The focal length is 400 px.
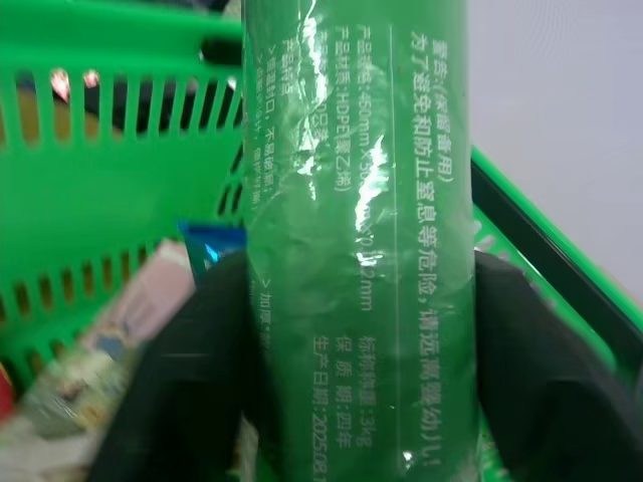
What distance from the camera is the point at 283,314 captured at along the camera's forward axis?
2.71 inches

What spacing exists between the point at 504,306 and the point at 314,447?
1.61 inches

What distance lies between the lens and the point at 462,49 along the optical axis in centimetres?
7.9

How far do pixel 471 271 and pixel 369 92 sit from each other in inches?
1.48

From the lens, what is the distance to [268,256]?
0.072 metres

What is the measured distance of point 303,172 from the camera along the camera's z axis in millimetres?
69

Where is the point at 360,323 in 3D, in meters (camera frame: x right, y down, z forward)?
(0.006, 0.013, 0.065)

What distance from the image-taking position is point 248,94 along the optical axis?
82 mm

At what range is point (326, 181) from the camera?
0.221ft

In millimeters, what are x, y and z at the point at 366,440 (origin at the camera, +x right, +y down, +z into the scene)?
(7, 33, 65)

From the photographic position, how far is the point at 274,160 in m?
0.073

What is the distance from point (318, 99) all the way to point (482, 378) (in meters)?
0.059

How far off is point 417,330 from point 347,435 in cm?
2.1

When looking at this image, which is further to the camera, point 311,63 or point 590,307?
point 590,307

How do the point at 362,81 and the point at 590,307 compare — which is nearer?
the point at 362,81

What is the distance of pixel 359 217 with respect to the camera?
6.6 cm

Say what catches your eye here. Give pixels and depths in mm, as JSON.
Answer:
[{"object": "green-labelled cylinder", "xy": [356, 241], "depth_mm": 66}]
